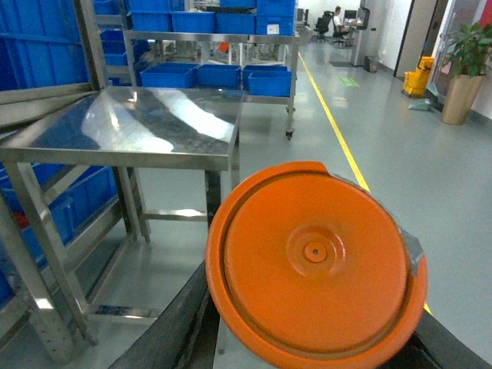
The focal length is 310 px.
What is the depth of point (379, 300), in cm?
6.4
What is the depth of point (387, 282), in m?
0.065
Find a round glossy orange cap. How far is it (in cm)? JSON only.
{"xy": [316, 265], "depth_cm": 6.7}
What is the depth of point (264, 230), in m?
0.068
